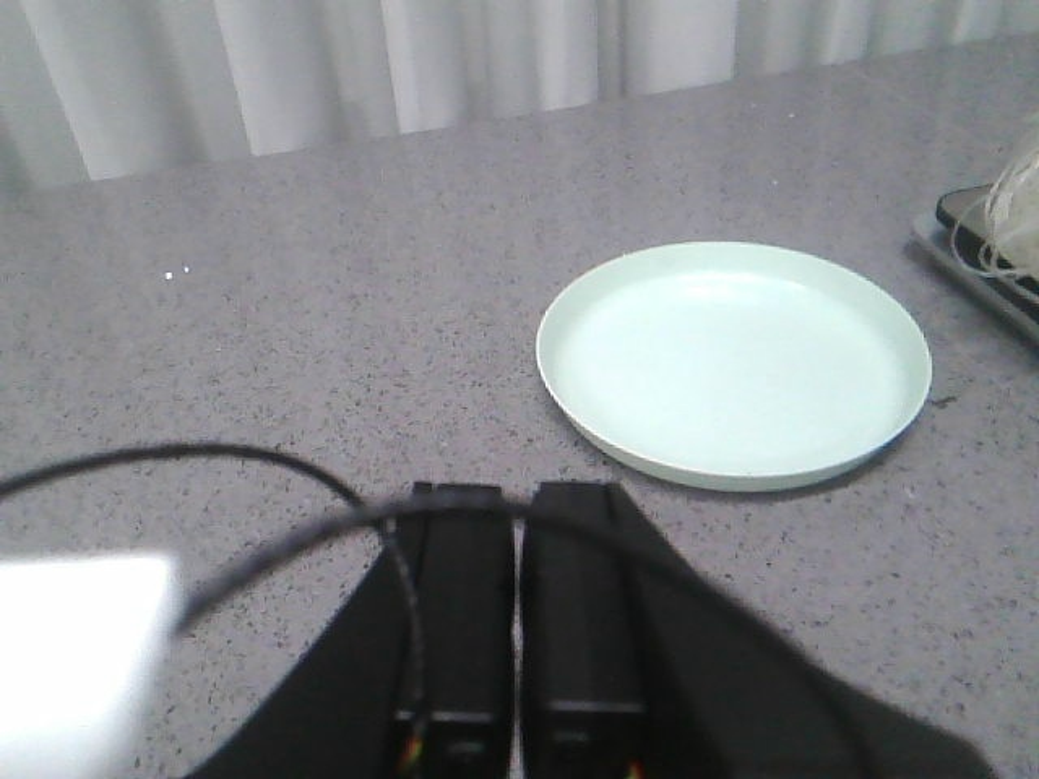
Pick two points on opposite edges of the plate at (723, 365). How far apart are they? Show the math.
Real span ~ 17.8 cm
Opposite edges: (539, 366), (931, 366)
Span in pixels = 931 - 539 = 392 px
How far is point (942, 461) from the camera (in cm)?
34.3
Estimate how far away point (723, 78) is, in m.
0.727
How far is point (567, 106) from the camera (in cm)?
70.9
